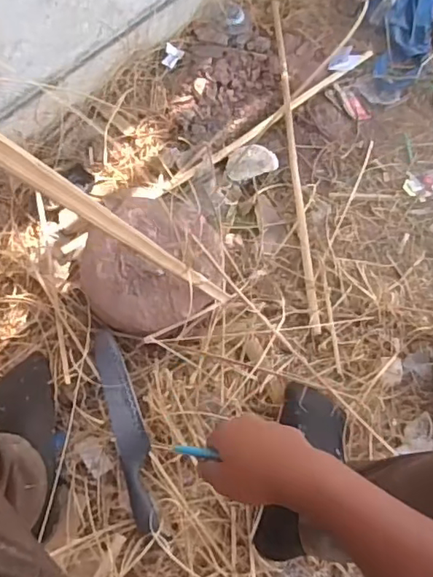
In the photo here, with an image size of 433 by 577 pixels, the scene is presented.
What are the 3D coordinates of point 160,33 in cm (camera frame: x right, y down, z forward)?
(-11.3, -50.8, 106.0)

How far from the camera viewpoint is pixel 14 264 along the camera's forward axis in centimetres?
85.6

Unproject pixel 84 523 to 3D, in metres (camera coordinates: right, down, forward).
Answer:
(-0.173, 0.306, 0.727)

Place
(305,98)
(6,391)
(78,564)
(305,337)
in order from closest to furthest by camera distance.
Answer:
(78,564) < (6,391) < (305,337) < (305,98)

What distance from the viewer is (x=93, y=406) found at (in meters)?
0.806

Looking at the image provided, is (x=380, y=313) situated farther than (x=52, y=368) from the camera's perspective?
Yes

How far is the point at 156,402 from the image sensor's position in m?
0.783

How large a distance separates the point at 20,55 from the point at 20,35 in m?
0.032

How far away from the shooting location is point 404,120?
1098mm

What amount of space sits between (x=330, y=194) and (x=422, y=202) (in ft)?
0.567

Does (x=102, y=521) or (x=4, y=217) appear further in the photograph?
(x=4, y=217)

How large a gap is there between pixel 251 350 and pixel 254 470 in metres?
0.389

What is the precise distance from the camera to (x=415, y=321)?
86.9 centimetres

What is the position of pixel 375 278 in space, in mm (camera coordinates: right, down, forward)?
(268, -18, 923)

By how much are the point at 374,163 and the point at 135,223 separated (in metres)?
0.507

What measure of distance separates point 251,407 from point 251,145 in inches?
19.20

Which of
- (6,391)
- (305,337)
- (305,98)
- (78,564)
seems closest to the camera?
(78,564)

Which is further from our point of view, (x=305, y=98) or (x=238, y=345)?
(x=305, y=98)

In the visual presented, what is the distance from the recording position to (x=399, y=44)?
117.6 cm

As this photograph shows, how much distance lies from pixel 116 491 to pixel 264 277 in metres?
0.407

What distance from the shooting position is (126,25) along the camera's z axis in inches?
38.28

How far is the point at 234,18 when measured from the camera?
1.150 meters

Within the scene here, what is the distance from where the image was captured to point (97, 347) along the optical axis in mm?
815
